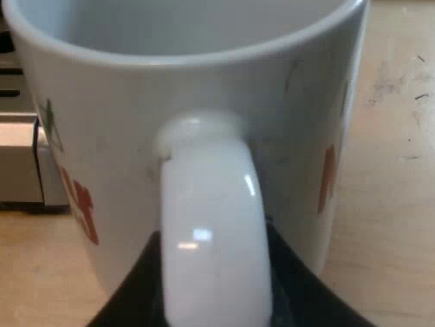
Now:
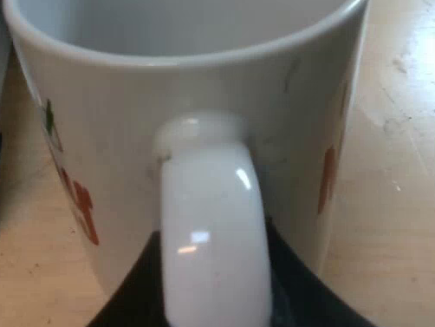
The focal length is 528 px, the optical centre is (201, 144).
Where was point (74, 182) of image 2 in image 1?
on the gripper
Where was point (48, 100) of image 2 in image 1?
on the gripper
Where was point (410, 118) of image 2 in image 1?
out of view
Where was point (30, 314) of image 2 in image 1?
hidden
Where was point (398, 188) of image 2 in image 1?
out of view
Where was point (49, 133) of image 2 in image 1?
on the gripper
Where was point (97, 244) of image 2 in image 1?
on the gripper
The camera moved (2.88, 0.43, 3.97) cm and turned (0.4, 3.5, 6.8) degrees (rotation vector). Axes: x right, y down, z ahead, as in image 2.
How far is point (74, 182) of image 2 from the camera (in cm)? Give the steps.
Same point in image 1: it moves with the camera, so can't triangulate
Estimated depth: about 12.3 cm
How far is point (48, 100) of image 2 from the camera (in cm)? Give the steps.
Same point in image 1: it moves with the camera, so can't triangulate
Estimated depth: about 10.9 cm
